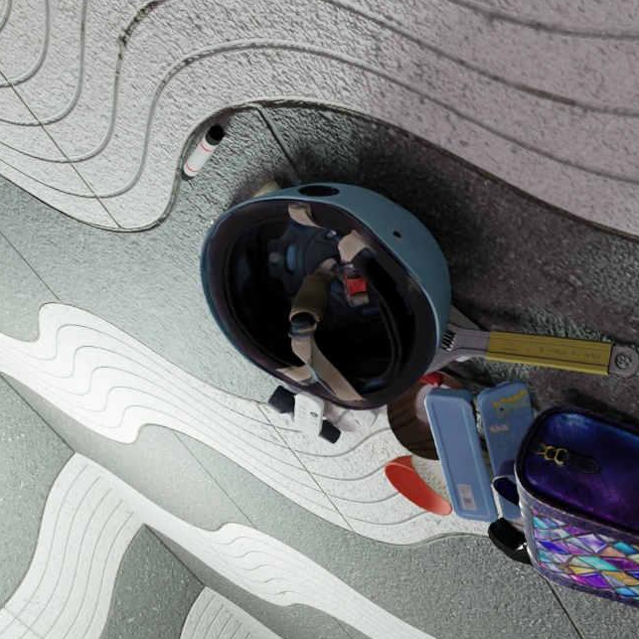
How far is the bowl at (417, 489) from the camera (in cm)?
138.3
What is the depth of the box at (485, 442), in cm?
108.9
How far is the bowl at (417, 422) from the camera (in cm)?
115.1
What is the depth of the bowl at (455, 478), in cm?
121.7
